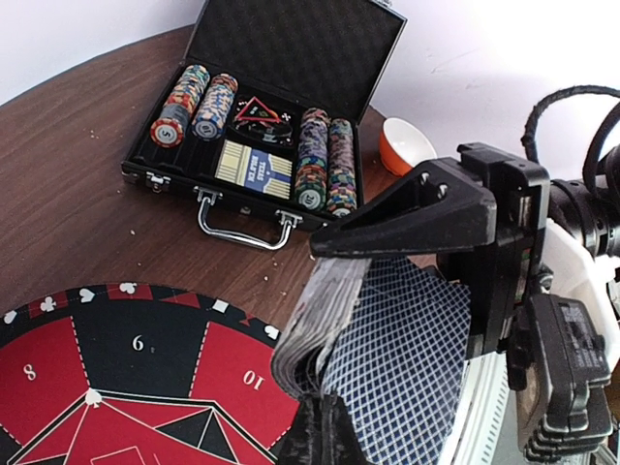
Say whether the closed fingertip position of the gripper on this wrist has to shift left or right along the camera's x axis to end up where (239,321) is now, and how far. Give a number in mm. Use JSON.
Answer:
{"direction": "left", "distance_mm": 80}

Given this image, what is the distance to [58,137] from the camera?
0.959 ft

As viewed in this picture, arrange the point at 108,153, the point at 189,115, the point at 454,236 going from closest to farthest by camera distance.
the point at 454,236
the point at 108,153
the point at 189,115

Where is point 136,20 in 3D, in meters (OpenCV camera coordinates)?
(-0.296, -0.357, 0.386)

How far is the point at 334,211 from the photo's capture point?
0.394m

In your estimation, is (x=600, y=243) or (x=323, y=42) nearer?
(x=600, y=243)

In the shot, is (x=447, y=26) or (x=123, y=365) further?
(x=447, y=26)

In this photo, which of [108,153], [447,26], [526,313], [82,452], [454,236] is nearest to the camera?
[526,313]

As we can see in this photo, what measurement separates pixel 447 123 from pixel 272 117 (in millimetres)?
414

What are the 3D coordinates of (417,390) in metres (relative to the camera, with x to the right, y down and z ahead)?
(0.036, 0.055, 0.108)

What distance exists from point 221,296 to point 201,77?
0.291 metres

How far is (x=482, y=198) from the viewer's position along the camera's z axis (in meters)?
0.110

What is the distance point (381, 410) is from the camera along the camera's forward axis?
0.329ft

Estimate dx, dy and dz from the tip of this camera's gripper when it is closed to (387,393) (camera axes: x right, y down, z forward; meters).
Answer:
(0.023, 0.001, 0.012)

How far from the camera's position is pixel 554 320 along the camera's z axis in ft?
0.268

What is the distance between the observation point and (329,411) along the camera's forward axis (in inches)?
3.12

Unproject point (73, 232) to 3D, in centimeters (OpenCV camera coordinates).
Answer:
(-24.7, -0.9, 26.4)

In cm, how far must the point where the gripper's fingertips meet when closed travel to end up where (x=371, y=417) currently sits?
1.9

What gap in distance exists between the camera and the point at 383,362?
114 mm

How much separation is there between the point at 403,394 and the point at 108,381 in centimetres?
25.2

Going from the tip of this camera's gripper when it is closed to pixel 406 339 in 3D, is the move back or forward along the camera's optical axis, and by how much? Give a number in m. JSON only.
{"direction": "forward", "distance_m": 0.031}

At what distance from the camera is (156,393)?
0.789 ft

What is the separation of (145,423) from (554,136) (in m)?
0.813

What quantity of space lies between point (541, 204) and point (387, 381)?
0.093 metres

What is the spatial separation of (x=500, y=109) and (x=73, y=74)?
30.06 inches

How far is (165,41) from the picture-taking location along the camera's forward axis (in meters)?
0.448

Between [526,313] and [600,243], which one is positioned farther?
[600,243]
